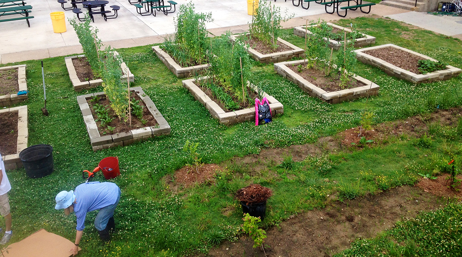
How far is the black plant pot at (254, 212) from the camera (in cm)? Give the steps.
Edges: (242, 210), (265, 210)
Real size ≈ 32.7 cm
Size in pixels = 265 − 242 = 23 px
Focal length ≈ 370 px
Depth = focal length × real size / size in pixels = 370 × 32.7 / 23 = 526.0 cm
